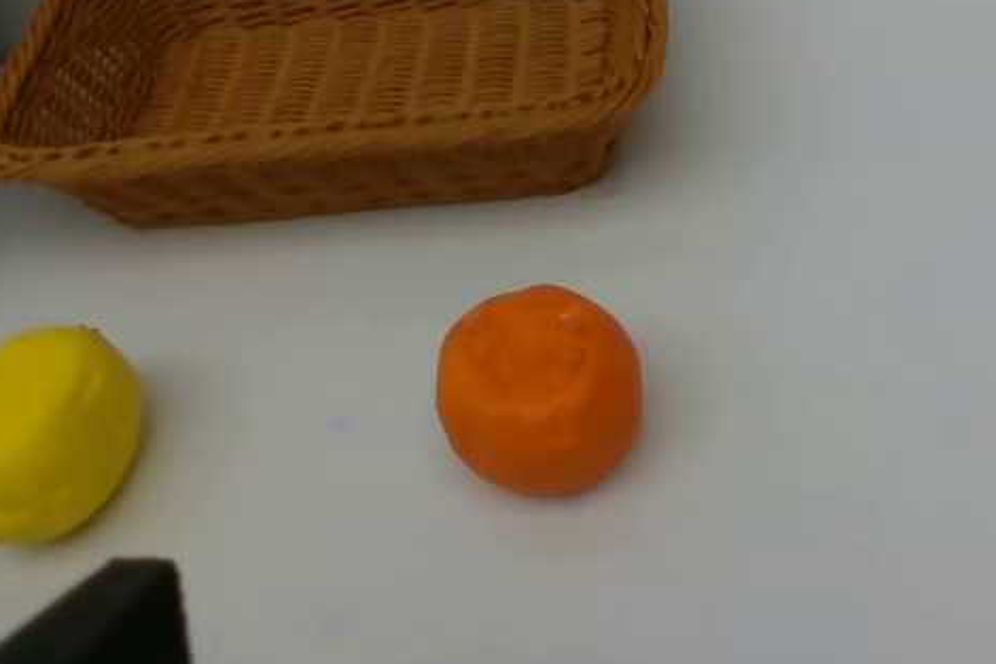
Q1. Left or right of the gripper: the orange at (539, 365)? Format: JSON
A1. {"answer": "left"}

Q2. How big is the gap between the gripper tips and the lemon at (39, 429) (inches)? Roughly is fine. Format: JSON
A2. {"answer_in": 15}

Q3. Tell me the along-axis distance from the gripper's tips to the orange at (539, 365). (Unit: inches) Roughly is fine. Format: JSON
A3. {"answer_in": 11}

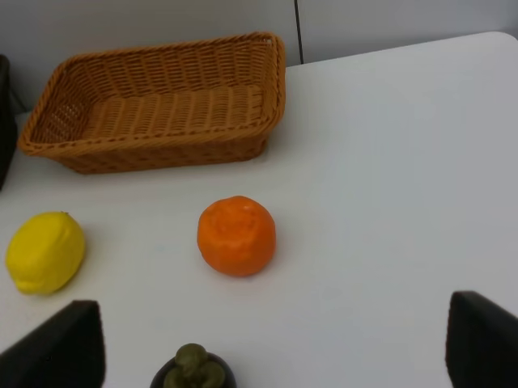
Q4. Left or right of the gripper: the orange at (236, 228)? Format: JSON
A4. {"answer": "left"}

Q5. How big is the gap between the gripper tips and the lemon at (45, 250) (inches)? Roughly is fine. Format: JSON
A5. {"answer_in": 15}

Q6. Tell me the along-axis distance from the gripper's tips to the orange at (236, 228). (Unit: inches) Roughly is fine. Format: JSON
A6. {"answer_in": 11}

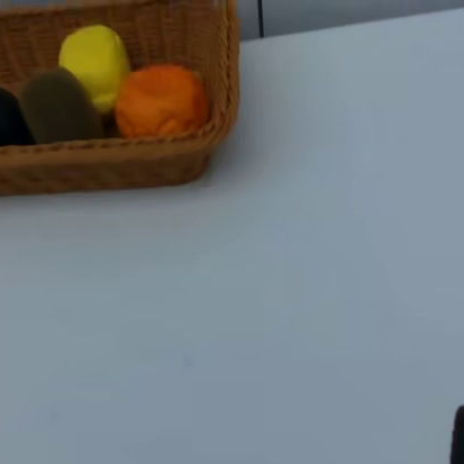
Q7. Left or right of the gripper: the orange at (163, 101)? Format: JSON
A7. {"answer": "left"}

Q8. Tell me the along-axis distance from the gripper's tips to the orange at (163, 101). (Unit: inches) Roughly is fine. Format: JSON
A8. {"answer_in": 16}

